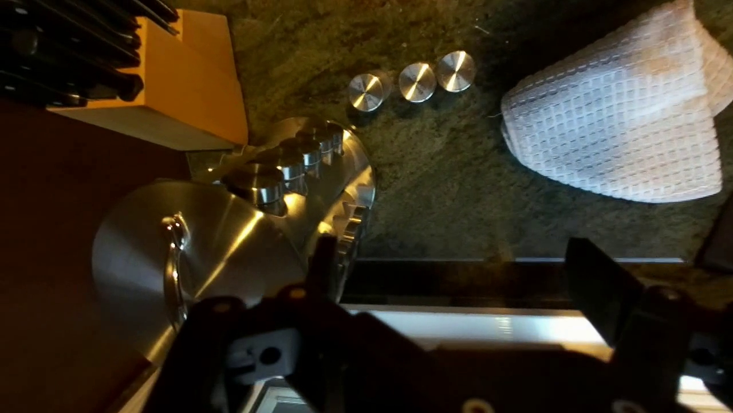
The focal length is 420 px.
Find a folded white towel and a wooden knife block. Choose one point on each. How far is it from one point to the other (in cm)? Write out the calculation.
Folded white towel: at (619, 115), depth ≈ 49.9 cm
Wooden knife block: at (195, 85), depth ≈ 49.5 cm
Gap in the image plane ≈ 50.2 cm
Depth gap = 49.9 − 49.5 = 0.4 cm
Straight-line distance = √(gap in the image plane² + depth gap²) = √(50.2² + 0.4²) = 50.2 cm
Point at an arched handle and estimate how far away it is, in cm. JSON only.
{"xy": [173, 277], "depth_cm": 29.9}
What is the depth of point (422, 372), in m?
0.078
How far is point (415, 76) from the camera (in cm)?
47.7
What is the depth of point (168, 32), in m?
0.463
